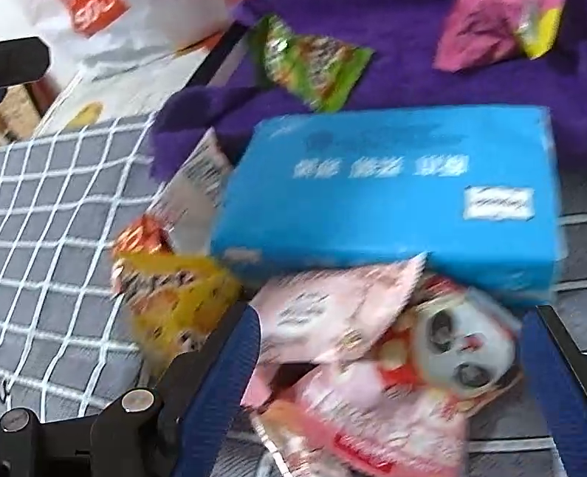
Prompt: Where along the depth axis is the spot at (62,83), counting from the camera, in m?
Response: I'd estimate 0.799 m.

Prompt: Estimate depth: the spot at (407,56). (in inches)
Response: It's about 12.8 in away.

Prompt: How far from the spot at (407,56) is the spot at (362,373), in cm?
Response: Roughly 26.0 cm.

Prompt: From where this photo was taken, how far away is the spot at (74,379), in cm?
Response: It's about 25.8 cm away.

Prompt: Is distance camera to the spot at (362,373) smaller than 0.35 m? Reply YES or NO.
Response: YES

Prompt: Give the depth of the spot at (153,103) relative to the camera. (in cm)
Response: Around 42.1 cm.

